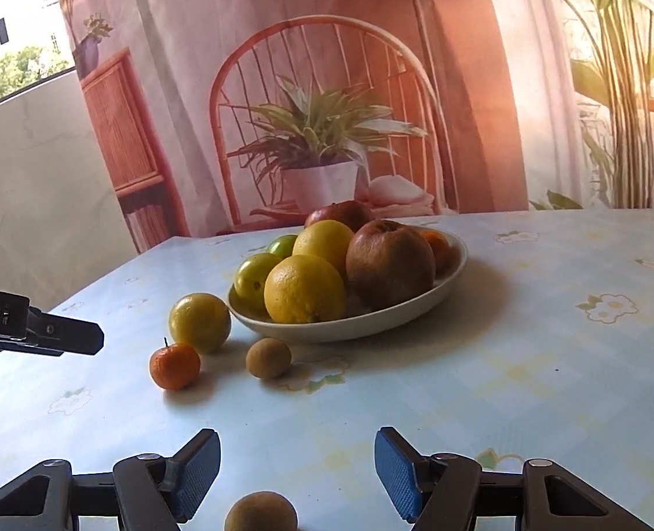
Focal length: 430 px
(1) What's the depth of the spot at 642,400 in this frame in cm? Answer in JSON.
Solution: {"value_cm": 17.0}
(2) Need to know the nearer one: the spot at 313,65 or the spot at 19,445. Answer in JSON.
Solution: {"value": "spot at 19,445"}
(3) From the camera, how far is the spot at 307,77 in cm? Answer in JSON.
Solution: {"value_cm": 65.8}
(4) quick check: the spot at 241,271 or the spot at 468,123 closer to cam? Answer in JSON.
Solution: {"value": "spot at 241,271"}
(5) Could you check if the spot at 123,314 is closer to the camera than 100 centimeters? Answer in JSON.
Solution: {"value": true}
(6) For the log: distance between the spot at 123,314 and the spot at 19,445 in cm? Answer in JSON.
Solution: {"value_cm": 22.5}
